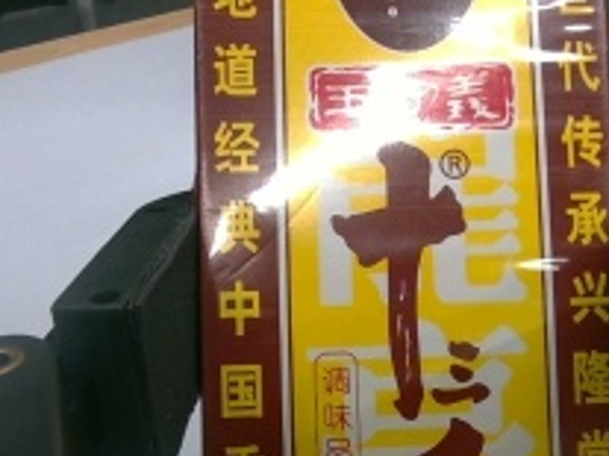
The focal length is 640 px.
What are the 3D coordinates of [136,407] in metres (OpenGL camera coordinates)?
(-0.017, -0.018, -0.066)

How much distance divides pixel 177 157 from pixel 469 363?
0.29 m

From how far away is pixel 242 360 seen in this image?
0.260 ft

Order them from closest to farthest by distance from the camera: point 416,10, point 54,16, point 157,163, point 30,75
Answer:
point 416,10 < point 157,163 < point 30,75 < point 54,16

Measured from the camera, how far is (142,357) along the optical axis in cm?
6.4

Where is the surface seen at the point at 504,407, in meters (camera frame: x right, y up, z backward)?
(0.025, -0.023, -0.077)

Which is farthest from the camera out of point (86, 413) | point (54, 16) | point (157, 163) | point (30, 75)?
point (54, 16)

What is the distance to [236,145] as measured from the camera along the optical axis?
8.3 centimetres

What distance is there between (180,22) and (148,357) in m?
0.51

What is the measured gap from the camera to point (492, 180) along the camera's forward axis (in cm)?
8.1

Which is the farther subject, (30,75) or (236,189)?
(30,75)

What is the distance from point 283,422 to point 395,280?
22 millimetres

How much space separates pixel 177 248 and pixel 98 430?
0.02 meters

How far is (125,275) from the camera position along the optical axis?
2.73 inches

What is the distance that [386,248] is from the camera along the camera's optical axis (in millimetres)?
80

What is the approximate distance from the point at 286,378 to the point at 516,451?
3.0 cm

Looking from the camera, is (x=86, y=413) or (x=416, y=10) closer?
(x=86, y=413)

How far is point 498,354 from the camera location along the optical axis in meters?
0.08

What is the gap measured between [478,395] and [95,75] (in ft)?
1.31

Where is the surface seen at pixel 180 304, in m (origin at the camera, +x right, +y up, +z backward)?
(-0.014, -0.009, -0.076)

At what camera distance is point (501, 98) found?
0.08 metres

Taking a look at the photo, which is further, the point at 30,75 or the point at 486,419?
the point at 30,75

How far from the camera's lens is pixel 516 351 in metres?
0.08
